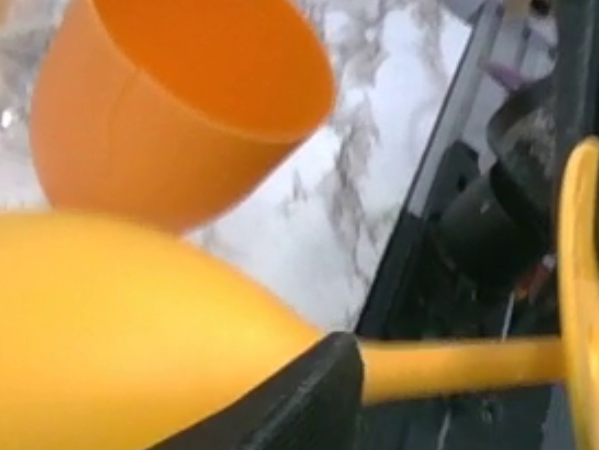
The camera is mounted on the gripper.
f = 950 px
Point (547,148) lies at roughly 18.9 inches from the camera.
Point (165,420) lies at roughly 5.6 inches from the camera.
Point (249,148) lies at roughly 11.7 inches from the camera.
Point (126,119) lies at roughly 11.7 inches from the camera.
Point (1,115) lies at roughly 18.6 inches from the camera.
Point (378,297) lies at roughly 20.8 inches from the camera.
